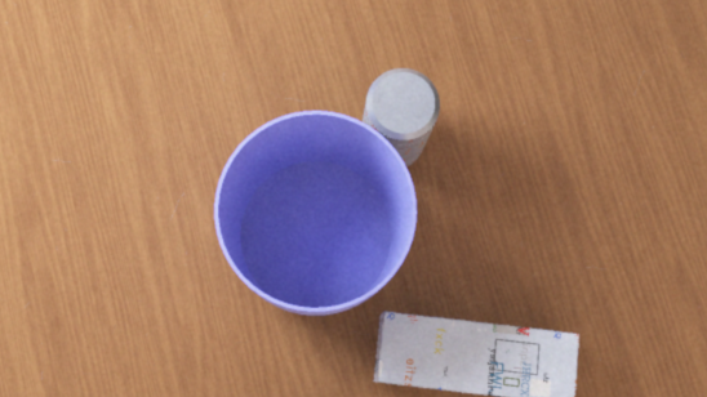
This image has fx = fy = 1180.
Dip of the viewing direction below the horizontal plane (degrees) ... 81 deg
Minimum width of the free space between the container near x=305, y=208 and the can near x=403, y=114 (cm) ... 0.7 cm
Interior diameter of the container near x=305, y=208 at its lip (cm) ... 13.3 cm
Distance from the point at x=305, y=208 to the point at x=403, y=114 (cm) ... 15.6 cm
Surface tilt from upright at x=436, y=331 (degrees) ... 90 deg
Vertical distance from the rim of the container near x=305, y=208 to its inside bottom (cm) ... 15.2 cm
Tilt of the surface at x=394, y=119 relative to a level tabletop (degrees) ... 0 deg
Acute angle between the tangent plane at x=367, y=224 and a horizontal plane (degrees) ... 0 deg
